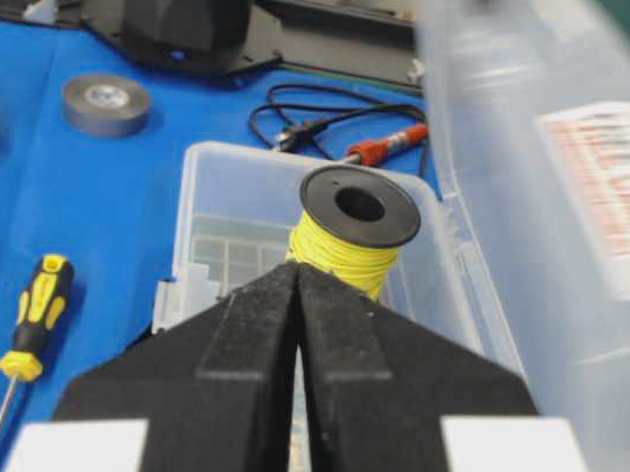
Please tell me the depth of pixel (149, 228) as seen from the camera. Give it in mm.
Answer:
It's 541 millimetres away.
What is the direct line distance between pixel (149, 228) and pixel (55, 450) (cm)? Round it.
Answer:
About 47 centimetres apart.
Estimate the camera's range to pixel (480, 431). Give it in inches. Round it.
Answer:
It's about 3 inches away.
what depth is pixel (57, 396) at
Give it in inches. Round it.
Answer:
Looks like 16 inches.
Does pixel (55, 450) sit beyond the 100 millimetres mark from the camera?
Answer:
No
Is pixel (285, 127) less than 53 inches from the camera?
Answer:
Yes
